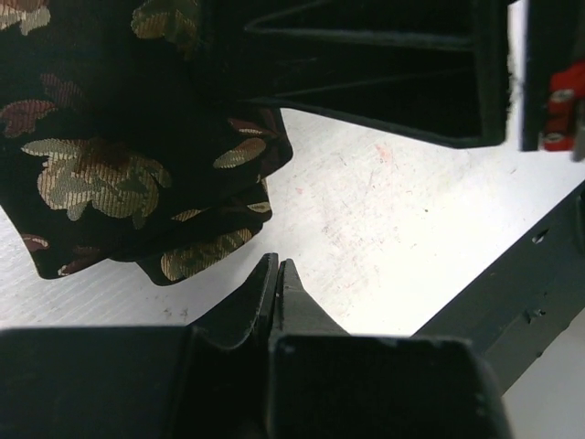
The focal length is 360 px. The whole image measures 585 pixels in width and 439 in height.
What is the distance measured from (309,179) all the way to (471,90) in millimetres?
119

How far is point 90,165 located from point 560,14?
9.9 cm

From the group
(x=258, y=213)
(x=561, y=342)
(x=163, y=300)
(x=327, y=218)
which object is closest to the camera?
(x=258, y=213)

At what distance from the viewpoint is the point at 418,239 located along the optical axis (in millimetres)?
226

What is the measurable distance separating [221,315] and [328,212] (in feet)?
0.379

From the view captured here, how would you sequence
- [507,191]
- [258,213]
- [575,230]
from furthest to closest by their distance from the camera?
[575,230] > [507,191] > [258,213]

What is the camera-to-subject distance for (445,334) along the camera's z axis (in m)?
0.261

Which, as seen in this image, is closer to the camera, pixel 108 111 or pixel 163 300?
pixel 108 111

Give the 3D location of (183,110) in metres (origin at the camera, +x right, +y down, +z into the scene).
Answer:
(-0.030, -0.031, 0.099)

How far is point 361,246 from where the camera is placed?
0.207m

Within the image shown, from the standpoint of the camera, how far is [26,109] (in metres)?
0.087

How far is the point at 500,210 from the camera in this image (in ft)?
0.848

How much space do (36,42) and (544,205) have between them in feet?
1.083

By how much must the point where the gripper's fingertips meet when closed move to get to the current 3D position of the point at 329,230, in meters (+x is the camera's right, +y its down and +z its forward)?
(0.026, -0.014, 0.044)

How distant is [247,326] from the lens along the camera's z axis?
7.7 centimetres

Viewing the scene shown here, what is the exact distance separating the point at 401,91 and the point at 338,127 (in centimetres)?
11.1

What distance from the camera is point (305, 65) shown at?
0.081 meters

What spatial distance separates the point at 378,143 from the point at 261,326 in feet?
0.478

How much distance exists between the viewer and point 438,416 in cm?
3.0

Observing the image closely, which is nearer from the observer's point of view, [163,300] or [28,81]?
[28,81]

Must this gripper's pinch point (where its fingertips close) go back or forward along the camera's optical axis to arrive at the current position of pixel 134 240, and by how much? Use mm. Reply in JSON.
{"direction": "back", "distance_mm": 45}

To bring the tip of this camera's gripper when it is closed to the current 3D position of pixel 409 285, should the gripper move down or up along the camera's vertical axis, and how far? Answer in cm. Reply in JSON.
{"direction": "down", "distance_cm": 2.3}

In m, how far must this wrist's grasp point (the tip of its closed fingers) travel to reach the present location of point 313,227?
0.046

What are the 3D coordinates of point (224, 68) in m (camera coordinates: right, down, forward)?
(-0.017, -0.039, 0.090)

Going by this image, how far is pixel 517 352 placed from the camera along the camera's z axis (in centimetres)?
31.4

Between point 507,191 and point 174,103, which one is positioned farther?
point 507,191

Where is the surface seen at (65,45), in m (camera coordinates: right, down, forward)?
(-0.054, -0.043, 0.085)
